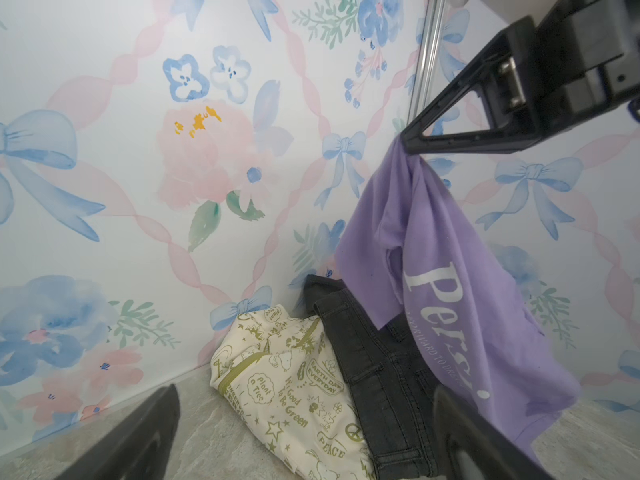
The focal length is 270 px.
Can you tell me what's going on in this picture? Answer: A black robotic gripper is holding up a purple cloth with white lettering, while a cream printed cloth and a dark denim item lie on a grey surface in front of floral wallpaper.
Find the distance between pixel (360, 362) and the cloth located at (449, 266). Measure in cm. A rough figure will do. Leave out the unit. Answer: 34
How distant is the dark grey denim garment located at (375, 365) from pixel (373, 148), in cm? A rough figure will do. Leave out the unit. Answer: 49
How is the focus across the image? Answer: Mostly clear, with blurry dark fingers at the bottom edge.
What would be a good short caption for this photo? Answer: A robotic gripper lifts a purple garment beside other fabrics against a floral wall.
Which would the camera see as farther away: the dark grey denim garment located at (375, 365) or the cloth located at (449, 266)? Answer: dark grey denim garment
